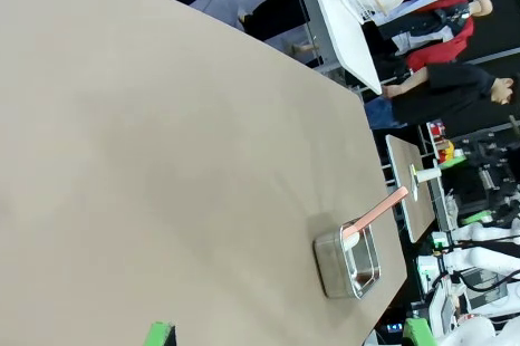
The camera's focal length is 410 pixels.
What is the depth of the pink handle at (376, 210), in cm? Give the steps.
Actual size ≈ 13.5 cm
Opposite edges: (342, 237), (406, 189)
Size in pixels = √((406 - 342)² + (237 - 189)²) = 80 px
Distance from the camera = focal length · actual size / size in pixels = 410 · 13.5 / 80 = 69.2 cm
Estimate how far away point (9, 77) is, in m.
0.25
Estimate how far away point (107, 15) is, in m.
0.36
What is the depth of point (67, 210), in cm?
28.6
